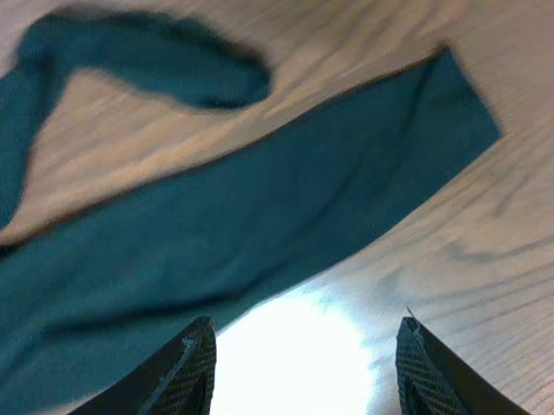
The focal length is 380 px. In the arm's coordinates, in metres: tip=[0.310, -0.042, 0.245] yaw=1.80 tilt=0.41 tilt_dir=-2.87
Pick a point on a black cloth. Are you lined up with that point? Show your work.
Black cloth: pixel (62, 307)
Where the gripper would land: (313, 241)
Offset right in the picture ~ -0.235 m
Offset up in the picture ~ -0.064 m
Picture right, in the arm's axes = (cos(yaw), sin(yaw)) = (cos(1.80), sin(1.80)) = (-0.227, 0.974)
Picture up, in the arm's axes = (-sin(yaw), cos(yaw)) = (-0.974, -0.227)
Move = offset right * picture right + offset up * picture up = -0.235 * (-0.227, 0.974) + (-0.064) * (-0.974, -0.227) = (0.116, -0.214) m
Target = tip + move = (0.310, -0.042) + (0.116, -0.214) = (0.426, -0.256) m
Distance to move = sqrt(0.116**2 + (-0.214)**2) = 0.243 m
Lined up (within 0.02 m)? 0.243 >= 0.02, so no
